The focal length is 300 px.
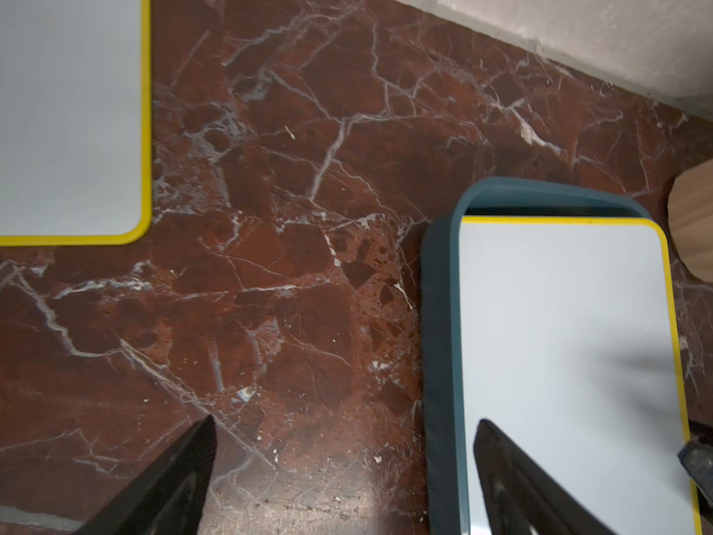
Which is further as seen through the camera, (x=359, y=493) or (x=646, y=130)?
(x=646, y=130)

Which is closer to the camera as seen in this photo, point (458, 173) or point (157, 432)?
point (157, 432)

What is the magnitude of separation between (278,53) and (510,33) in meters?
0.299

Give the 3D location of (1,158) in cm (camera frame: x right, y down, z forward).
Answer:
(-22.8, -6.6, 18.0)

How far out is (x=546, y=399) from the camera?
251 millimetres

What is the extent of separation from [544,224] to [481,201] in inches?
2.76

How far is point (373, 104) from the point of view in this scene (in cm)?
28.9

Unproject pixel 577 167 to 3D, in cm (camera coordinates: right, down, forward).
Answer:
(27.3, -11.6, 38.6)

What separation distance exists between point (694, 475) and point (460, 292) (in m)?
0.182

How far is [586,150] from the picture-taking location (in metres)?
0.395

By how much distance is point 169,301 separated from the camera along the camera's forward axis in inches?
8.26

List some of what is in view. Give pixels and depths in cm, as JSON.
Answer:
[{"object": "teal storage box", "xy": [441, 348], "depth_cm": 22.8}]

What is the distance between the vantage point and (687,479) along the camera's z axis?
0.276m

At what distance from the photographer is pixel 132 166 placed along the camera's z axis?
8.13 inches

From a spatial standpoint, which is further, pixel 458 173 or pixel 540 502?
pixel 458 173

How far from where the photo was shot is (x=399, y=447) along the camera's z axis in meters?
0.263

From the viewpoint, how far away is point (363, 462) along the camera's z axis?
0.250 meters

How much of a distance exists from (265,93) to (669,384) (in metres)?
0.429
